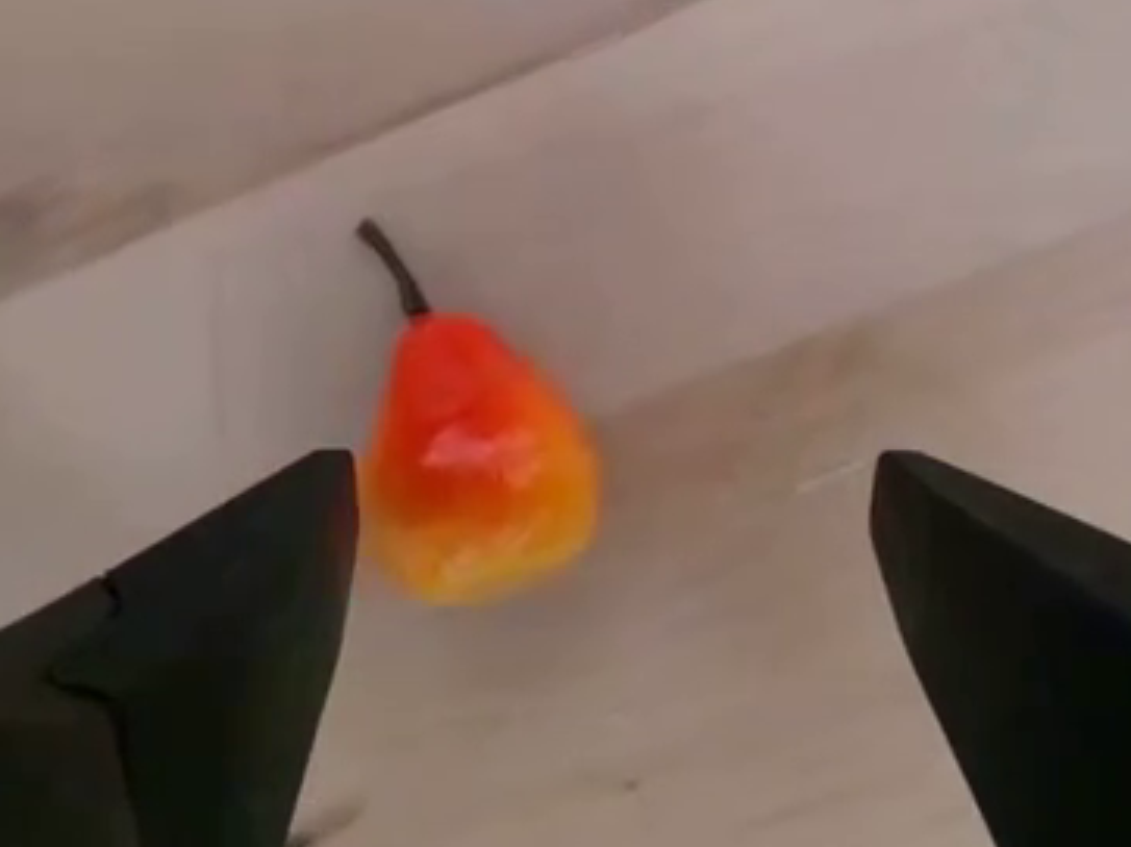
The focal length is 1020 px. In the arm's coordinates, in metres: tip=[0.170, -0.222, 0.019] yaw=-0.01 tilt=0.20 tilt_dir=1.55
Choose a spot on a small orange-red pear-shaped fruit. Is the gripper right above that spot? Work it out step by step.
Small orange-red pear-shaped fruit: pixel (473, 461)
Spot straight below the gripper: (601, 428)
Error right in the picture ≈ -0.016 m
Error up in the picture ≈ 0.003 m
Picture right, in the arm's axes = (cos(yaw), sin(yaw)) = (cos(-0.01), sin(-0.01)) = (1.000, -0.010)
Picture up, in the arm's axes = (-sin(yaw), cos(yaw)) = (0.010, 1.000)
Move = error right * picture right + error up * picture up = -0.016 * (1.000, -0.010) + 0.003 * (0.010, 1.000) = (-0.016, 0.003) m
Target = tip + move = (0.170, -0.222) + (-0.016, 0.003) = (0.154, -0.219) m
Length of the move = sqrt((-0.016)^2 + 0.003^2) = 0.016 m
Lined up (within 0.02 m)? 0.016 < 0.02, so yes
